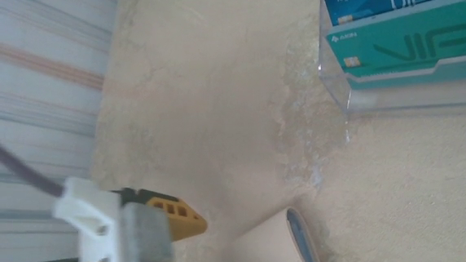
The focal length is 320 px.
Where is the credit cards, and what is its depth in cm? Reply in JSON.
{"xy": [407, 26], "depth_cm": 18.9}
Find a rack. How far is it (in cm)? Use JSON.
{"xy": [424, 98], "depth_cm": 21.9}
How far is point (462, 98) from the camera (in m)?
0.20
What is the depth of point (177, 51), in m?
0.47
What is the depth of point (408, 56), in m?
0.20
